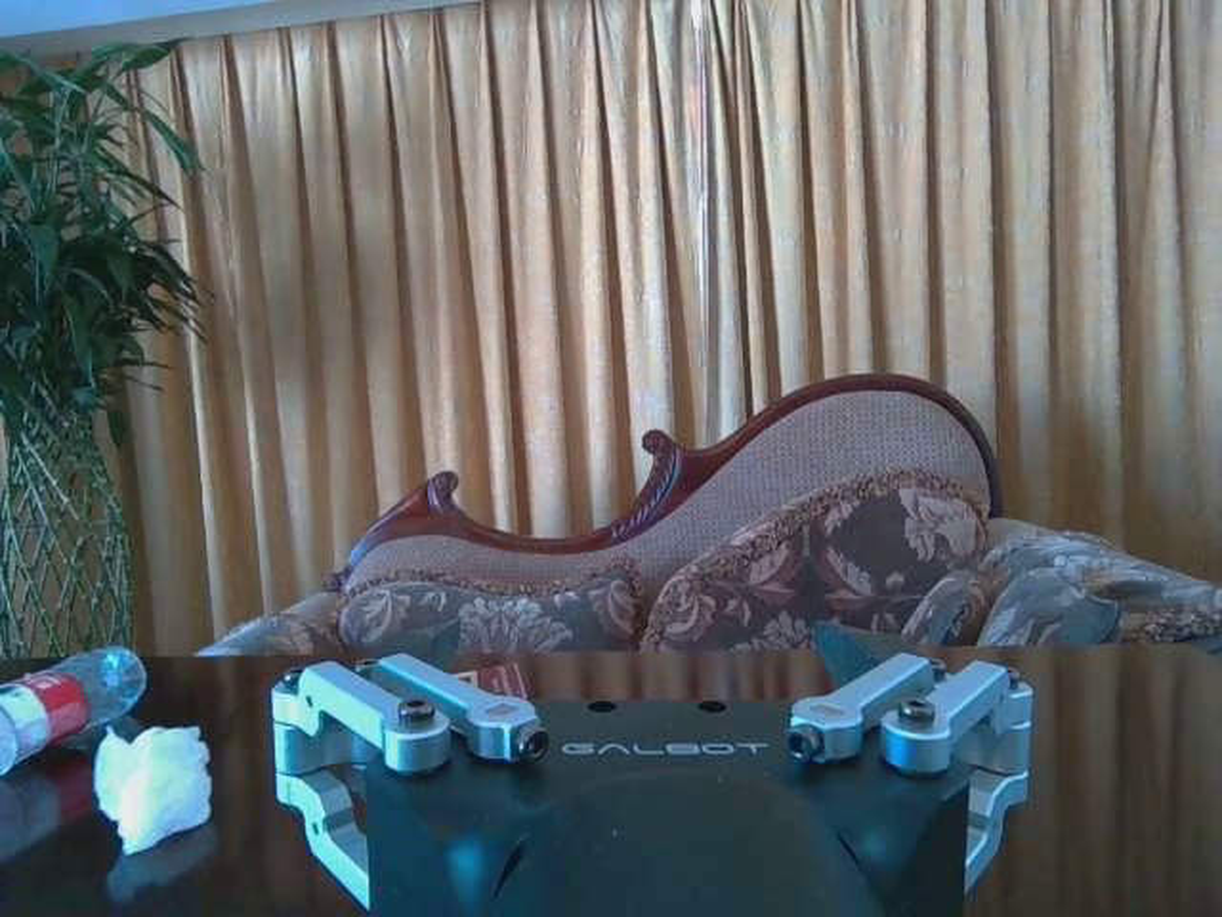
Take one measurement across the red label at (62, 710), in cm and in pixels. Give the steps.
Real size ≈ 4.9 cm
Edge pixels: (45, 674), (73, 732)
Apparent size = √((73 - 45)² + (732 - 674)²) = 64 px
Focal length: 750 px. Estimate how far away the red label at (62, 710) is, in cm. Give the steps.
Depth = focal length · real size / apparent size = 750 · 4.9 / 64 = 57.4 cm
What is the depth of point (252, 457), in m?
2.59
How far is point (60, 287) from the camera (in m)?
1.83
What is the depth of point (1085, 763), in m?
0.46
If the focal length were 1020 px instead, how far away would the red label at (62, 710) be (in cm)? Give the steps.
Depth = focal length · real size / apparent size = 1020 · 4.9 / 64 = 78.1 cm
